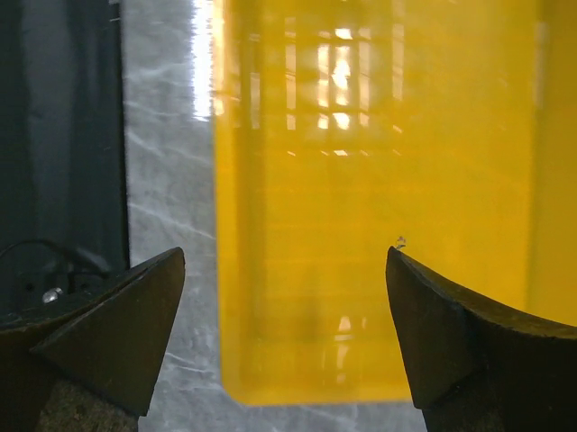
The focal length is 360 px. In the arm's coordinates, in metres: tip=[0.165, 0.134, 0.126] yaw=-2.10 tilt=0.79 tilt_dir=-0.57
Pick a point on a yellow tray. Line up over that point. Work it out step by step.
Yellow tray: at (409, 123)
Spot straight below the gripper: (284, 225)
Offset right in the picture ≈ 0.094 m
Offset up in the picture ≈ 0.077 m
Picture right, in the arm's axes = (cos(yaw), sin(yaw)) = (cos(-2.10), sin(-2.10)) = (-0.505, -0.863)
Picture up, in the arm's axes = (-sin(yaw), cos(yaw)) = (0.863, -0.505)
Move = offset right * picture right + offset up * picture up = 0.094 * (-0.505, -0.863) + 0.077 * (0.863, -0.505) = (0.019, -0.120) m
Target = tip + move = (0.165, 0.134) + (0.019, -0.120) = (0.184, 0.014) m
Distance to move = sqrt(0.019^2 + (-0.120)^2) = 0.121 m
Already lined up (within 0.02 m)? 0.121 >= 0.02, so no
